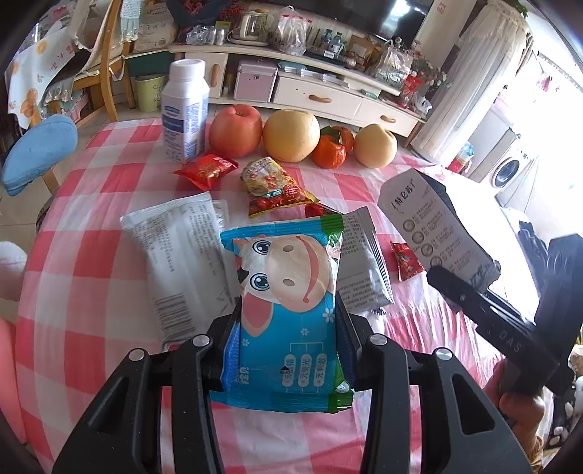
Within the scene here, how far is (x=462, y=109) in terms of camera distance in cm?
108.9

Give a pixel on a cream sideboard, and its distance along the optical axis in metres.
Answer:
(313, 97), 1.147 metres

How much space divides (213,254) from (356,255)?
123 millimetres

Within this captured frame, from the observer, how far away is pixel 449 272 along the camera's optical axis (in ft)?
0.49

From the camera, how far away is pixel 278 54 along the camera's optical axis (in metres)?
0.90

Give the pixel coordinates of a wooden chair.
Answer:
[106, 55]

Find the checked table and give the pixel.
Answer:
(91, 226)

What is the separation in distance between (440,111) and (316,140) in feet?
5.47

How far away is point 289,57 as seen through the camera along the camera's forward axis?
92.0 centimetres

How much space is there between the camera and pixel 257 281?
4.08 inches

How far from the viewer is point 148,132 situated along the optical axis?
0.28m

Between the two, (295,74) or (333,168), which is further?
(295,74)

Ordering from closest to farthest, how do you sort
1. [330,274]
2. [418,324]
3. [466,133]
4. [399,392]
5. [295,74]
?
[399,392] → [330,274] → [418,324] → [295,74] → [466,133]

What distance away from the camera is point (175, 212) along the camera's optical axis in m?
0.19

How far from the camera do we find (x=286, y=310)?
0.10m

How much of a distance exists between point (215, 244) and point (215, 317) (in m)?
0.07

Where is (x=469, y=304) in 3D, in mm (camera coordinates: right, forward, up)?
(129, 122, -46)

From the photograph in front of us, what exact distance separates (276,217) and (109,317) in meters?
0.21

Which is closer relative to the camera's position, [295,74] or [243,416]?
[243,416]

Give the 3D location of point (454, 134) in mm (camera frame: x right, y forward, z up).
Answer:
(1271, 1273, 834)
